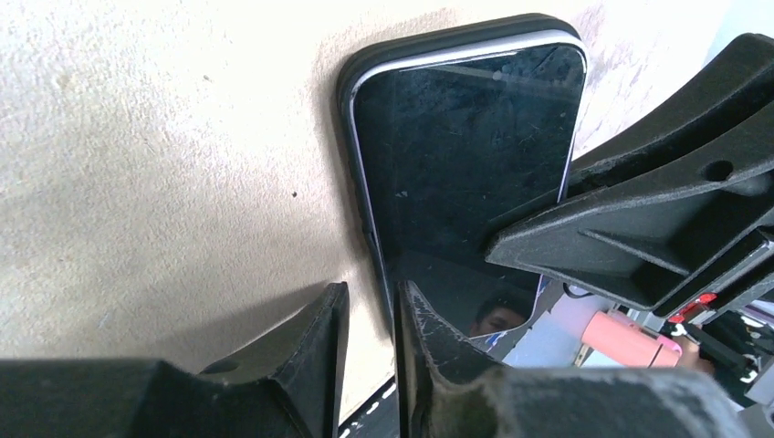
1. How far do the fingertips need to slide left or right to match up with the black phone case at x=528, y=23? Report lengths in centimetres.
Right: 4.5 cm.
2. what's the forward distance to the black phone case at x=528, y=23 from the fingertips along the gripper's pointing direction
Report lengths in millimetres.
31 mm.
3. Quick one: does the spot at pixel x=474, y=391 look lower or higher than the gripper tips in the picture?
Lower.
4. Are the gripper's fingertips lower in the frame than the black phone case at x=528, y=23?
Yes.
